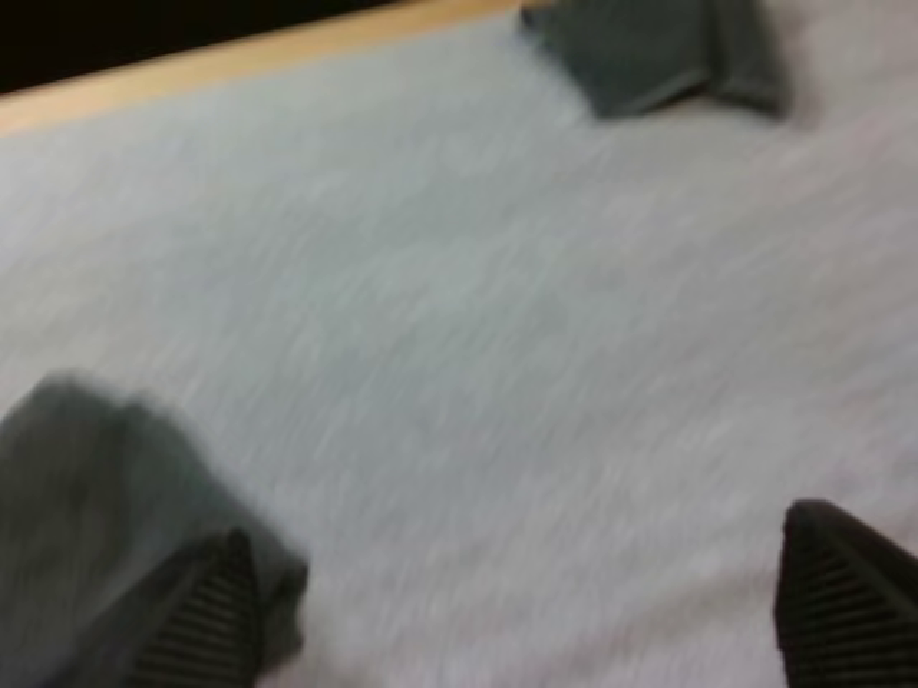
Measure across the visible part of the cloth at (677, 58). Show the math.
True size ~ 15.6 cm
Edges: (555, 58), (776, 58)
Apparent size = 776 - 555 = 221 px
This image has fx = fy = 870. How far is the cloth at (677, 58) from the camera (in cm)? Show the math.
Depth = focal length * true size / apparent size = 870 * 15.6 / 221 = 61.4 cm
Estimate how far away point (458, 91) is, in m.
0.642
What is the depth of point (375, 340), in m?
0.474
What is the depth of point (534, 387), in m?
0.445
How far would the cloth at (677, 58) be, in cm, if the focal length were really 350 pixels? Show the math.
Depth = focal length * true size / apparent size = 350 * 15.6 / 221 = 24.7 cm
